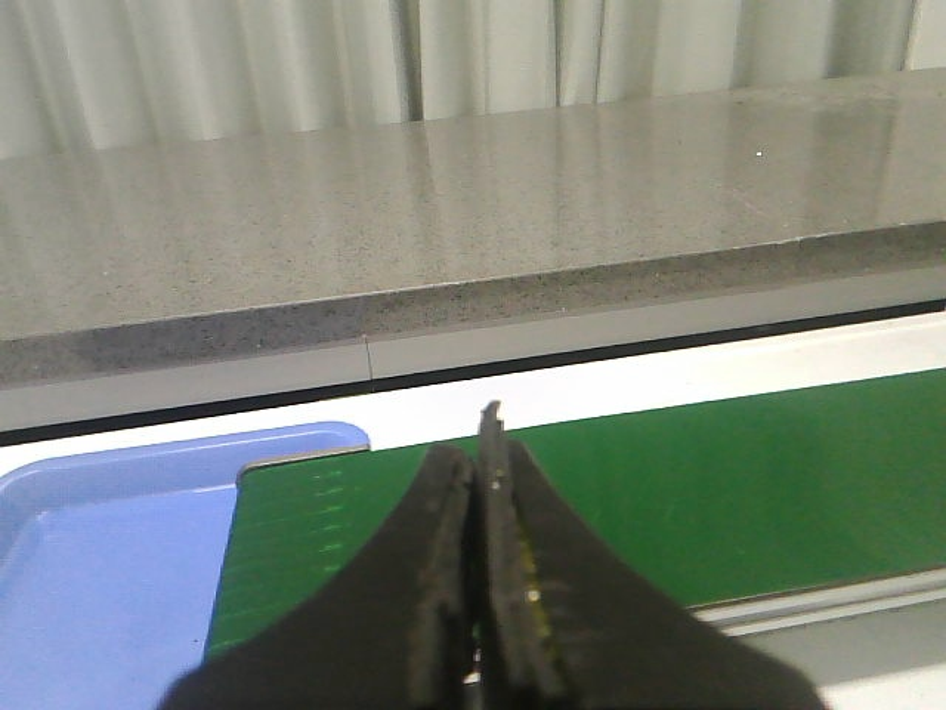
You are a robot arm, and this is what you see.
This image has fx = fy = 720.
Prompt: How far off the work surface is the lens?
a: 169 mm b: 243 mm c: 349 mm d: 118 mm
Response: b

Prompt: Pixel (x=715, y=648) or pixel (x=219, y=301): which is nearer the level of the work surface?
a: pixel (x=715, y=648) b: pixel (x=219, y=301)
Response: b

